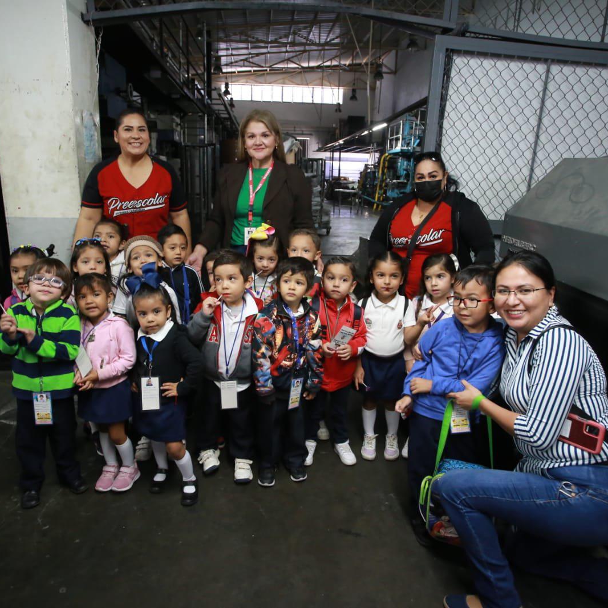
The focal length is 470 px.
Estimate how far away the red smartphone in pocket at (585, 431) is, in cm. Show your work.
Edge pixels: (562, 427), (603, 443)
True size ~ 14.7 cm
Size in pixels = sqrt((603 - 562)**2 + (443 - 427)**2) = 44 px
Depth = focal length * true size / size in pixels = 470 * 14.7 / 44 = 157.0 cm
